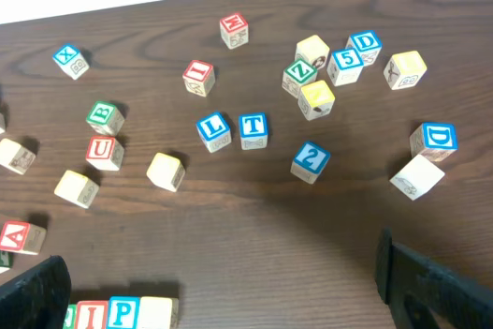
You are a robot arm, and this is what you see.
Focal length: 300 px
1. Relative to my fingertips, how far to the side is the red-lettered cube at (23, 234) (inches)? Roughly is fine.
left by 8
2. Relative to my fingertips, how far to the side is the pale wooden cube at (12, 156) (inches)? Roughly is fine.
left by 10
3. Tell me how much farther the gripper must advance to line up with the pale wooden cube at (12, 156). (Unit: inches) Roughly is fine.
10
